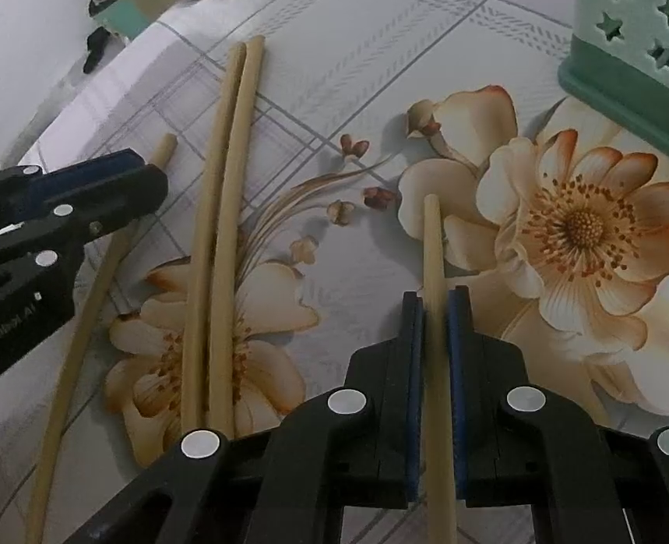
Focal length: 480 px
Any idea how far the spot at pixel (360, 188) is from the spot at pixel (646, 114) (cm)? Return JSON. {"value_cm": 9.6}
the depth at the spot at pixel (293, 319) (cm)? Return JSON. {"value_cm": 14.2}
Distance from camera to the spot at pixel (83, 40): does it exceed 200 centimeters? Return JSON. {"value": false}
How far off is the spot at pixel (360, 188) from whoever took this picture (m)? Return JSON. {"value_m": 0.153}
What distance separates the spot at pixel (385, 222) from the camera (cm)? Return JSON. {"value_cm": 14.5}
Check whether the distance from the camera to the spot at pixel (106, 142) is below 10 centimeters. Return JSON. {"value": false}
